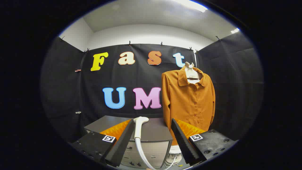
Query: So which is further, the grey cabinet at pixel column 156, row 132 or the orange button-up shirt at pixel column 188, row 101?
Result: the orange button-up shirt
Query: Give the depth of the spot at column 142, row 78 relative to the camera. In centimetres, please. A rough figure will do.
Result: Roughly 99 centimetres from the viewpoint.
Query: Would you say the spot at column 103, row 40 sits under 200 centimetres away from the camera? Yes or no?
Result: yes
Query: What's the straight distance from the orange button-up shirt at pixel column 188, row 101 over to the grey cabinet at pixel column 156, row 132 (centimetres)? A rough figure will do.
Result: Around 30 centimetres.
